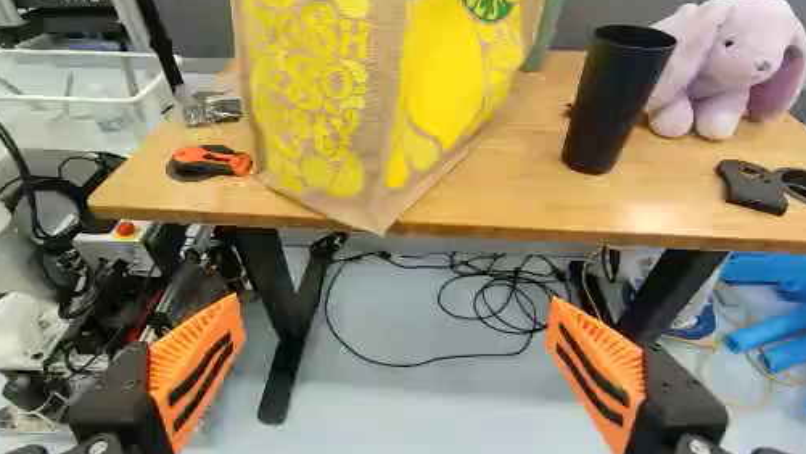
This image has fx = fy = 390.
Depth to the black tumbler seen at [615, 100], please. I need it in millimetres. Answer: approximately 446 millimetres
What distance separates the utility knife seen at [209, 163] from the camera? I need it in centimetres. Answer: approximately 47 centimetres
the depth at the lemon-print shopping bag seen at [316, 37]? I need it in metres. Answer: approximately 0.33 metres
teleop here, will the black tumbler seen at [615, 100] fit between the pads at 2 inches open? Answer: no
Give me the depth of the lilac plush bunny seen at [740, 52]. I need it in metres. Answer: approximately 0.50 metres
